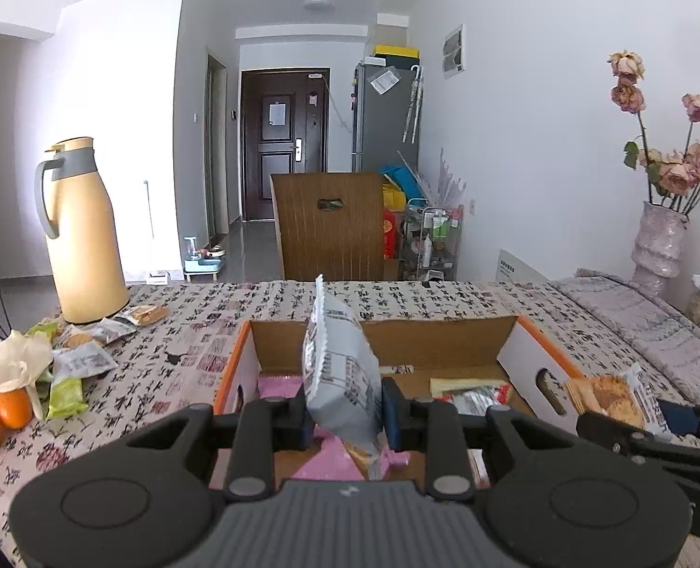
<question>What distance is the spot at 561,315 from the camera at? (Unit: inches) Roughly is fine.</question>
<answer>Its depth is about 22 in.</answer>
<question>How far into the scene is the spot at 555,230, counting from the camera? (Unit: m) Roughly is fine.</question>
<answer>1.15 m, roughly.</answer>
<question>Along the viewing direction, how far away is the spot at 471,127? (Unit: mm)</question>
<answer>1824 mm or so.</answer>
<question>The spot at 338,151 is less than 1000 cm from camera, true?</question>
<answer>Yes</answer>
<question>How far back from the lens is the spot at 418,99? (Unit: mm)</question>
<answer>Looks like 2723 mm.</answer>
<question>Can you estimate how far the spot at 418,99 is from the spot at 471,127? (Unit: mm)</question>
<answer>Looks like 1145 mm.</answer>
